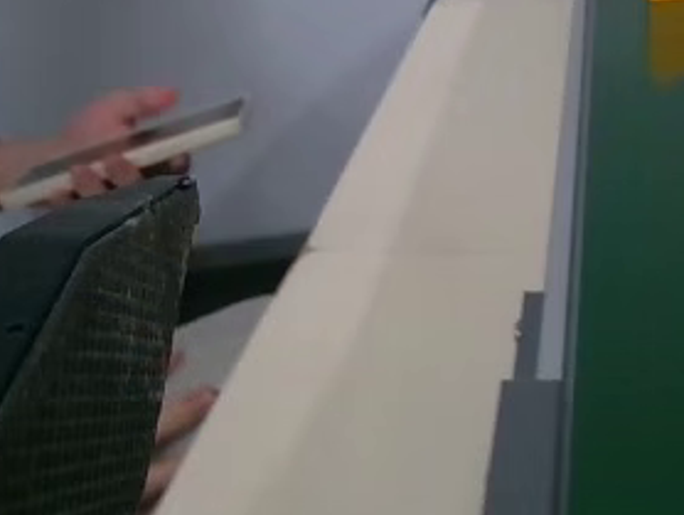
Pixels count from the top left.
Query: Can you tell how far the point at column 89, row 154 is from the camera? Use a full sentence.
Result: The distance from the camera to the point at column 89, row 154 is 736 mm.
Query: Can you tell how far the point at column 333, row 449 is from the camera? Use a full sentence.
Result: The distance from the camera to the point at column 333, row 449 is 317 mm.
Query: Can you tell how far the point at column 581, row 491 is from the camera? Use a full sentence.
Result: The distance from the camera to the point at column 581, row 491 is 177 mm.
Query: Can you tell how far the point at column 478, row 294 is from the camera? Use a full sentence.
Result: The distance from the camera to the point at column 478, row 294 is 376 mm.
Query: Can you tell how far the point at column 419, row 291 is from the camera? Use a full sentence.
Result: The distance from the camera to the point at column 419, row 291 is 387 mm.
